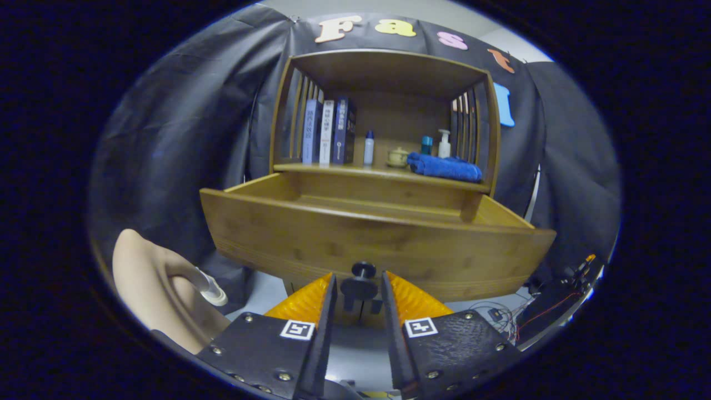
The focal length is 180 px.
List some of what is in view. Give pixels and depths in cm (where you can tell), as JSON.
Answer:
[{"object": "countertop", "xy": [355, 168]}, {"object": "drawer", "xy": [311, 233], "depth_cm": 19.0}, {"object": "knob", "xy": [362, 271]}, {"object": "cabinet", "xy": [389, 72], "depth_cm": 42.4}, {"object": "soft fuzzy cloth towel", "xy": [444, 166], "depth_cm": 39.2}]

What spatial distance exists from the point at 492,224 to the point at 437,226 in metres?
0.235

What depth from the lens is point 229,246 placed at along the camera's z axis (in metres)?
0.240

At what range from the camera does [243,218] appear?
0.677ft

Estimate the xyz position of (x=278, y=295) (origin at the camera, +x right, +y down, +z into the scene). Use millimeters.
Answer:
(-370, 456, 674)

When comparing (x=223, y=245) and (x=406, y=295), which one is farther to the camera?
(x=223, y=245)

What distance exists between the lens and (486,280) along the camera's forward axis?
18.1 centimetres

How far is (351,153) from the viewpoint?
0.667 m

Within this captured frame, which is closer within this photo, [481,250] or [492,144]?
[481,250]

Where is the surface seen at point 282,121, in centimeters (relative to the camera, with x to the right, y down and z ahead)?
(-19.8, -25.0, 38.5)

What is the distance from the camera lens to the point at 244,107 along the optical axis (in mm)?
565

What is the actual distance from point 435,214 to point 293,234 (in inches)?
15.99

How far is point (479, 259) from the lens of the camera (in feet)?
0.554

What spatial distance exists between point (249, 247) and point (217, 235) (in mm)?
85

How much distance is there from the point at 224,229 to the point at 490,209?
500 mm

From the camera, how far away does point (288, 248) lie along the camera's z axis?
0.677 ft

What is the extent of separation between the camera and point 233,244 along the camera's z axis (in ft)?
0.769
